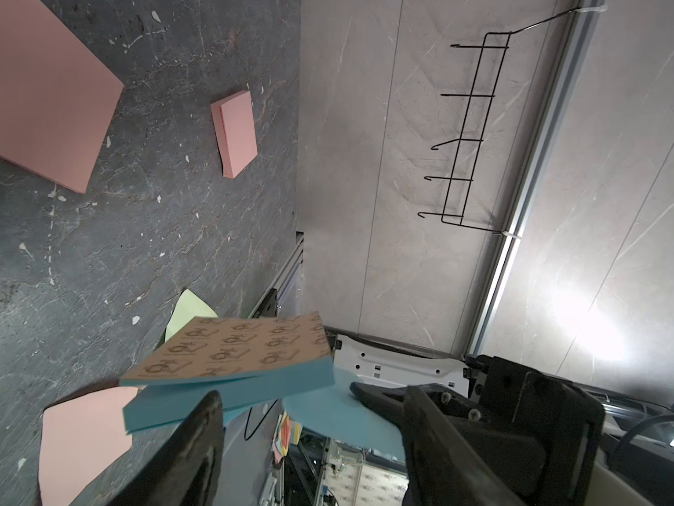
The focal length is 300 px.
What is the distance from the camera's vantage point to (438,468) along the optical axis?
0.071 meters

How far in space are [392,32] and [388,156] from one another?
0.716 feet

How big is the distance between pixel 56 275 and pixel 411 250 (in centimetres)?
67.3

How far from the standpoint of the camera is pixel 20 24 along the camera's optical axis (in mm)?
127

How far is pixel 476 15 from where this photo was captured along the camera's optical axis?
0.531 meters

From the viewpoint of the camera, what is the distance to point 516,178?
0.632m

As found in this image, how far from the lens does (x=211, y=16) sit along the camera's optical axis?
0.270 meters

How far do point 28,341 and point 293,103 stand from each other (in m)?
0.505

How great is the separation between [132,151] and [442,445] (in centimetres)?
24.9

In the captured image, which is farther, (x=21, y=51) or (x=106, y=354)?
(x=106, y=354)

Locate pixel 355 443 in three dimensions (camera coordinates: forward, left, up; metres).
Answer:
(0.125, -0.007, -0.073)

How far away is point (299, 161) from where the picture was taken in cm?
69.1

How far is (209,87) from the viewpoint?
0.286 m

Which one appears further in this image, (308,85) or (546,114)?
(308,85)

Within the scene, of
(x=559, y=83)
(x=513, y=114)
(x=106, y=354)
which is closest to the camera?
(x=106, y=354)

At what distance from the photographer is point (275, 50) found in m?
0.430

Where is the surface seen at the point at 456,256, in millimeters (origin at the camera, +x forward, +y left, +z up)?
(726, -278, -6)

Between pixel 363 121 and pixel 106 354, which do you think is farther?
pixel 363 121

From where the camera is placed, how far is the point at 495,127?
600 millimetres

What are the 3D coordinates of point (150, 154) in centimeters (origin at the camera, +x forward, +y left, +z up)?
(22.2, 15.0, 7.4)

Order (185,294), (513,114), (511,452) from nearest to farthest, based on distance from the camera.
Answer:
(511,452)
(185,294)
(513,114)

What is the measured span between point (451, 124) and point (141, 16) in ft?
1.846
